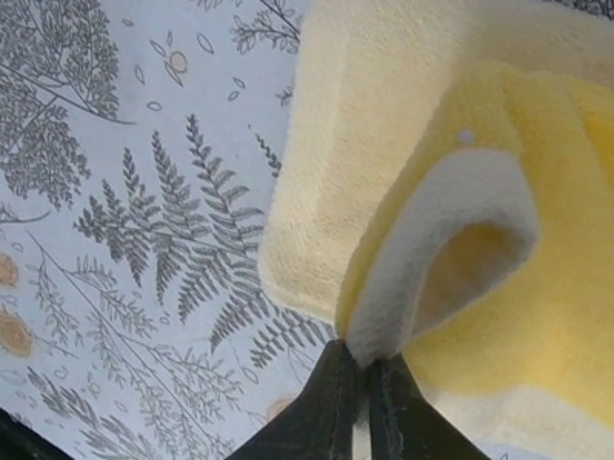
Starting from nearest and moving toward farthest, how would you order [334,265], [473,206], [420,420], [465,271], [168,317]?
[420,420] < [473,206] < [465,271] < [334,265] < [168,317]

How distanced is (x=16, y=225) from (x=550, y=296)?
0.823 ft

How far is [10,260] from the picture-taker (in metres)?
0.34

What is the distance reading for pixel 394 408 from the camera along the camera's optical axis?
0.327ft

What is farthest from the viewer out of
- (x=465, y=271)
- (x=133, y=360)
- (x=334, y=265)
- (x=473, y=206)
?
(x=133, y=360)

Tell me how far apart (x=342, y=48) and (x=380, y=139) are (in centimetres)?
2.9

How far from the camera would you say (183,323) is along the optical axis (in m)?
0.29

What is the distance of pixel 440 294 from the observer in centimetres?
14.1

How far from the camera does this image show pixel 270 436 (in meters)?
0.09

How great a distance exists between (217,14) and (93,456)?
0.25 meters

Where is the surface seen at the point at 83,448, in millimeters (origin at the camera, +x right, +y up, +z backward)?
(-120, -119, -366)

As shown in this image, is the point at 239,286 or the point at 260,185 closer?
the point at 260,185

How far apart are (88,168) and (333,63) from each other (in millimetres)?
132

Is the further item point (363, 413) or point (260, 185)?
point (260, 185)

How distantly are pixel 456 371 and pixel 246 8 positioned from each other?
0.442 ft

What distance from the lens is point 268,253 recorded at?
24.1 cm

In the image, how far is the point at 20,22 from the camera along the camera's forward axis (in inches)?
10.92

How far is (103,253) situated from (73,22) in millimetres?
96

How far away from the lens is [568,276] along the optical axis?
0.17 meters

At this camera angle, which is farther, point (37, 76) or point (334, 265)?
point (37, 76)

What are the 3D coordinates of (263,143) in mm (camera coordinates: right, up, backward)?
(-15, 30, -242)

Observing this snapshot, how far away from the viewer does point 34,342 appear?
13.82 inches

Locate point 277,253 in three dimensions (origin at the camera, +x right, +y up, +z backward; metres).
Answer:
(-0.010, -0.008, -0.239)
